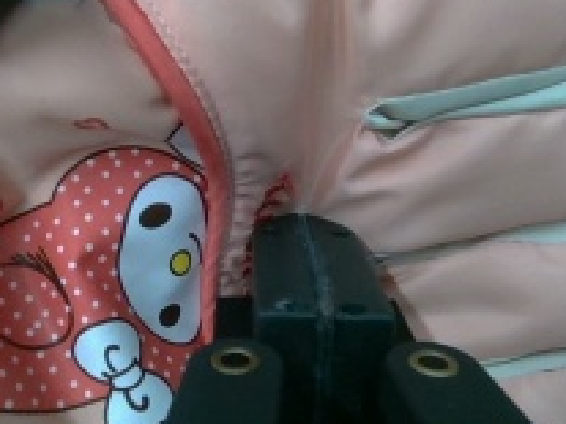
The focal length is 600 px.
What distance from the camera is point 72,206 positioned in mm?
93

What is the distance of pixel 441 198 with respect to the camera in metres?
0.098

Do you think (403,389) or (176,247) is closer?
(403,389)

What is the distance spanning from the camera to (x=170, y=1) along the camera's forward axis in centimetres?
8.4

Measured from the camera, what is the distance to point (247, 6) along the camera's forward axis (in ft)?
0.281

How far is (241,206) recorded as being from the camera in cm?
9.8

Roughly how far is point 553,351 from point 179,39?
78 mm

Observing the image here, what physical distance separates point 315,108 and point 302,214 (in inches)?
0.76

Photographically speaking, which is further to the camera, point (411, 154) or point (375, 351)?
point (411, 154)

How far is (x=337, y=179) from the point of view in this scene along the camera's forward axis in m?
0.099

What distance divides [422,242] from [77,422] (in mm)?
65

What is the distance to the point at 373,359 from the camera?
0.076 meters

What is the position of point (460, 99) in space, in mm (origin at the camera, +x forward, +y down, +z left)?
(95, -17, -28)

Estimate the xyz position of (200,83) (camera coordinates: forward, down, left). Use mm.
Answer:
(86, -19, 12)

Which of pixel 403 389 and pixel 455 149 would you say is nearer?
pixel 403 389

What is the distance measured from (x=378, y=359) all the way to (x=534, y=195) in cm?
4.2

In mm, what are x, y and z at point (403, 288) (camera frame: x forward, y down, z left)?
(100, 13, -20)

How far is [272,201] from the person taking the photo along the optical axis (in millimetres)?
100

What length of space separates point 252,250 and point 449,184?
1.30 inches

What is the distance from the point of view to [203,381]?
0.210 ft

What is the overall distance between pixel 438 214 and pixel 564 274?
2.2 cm
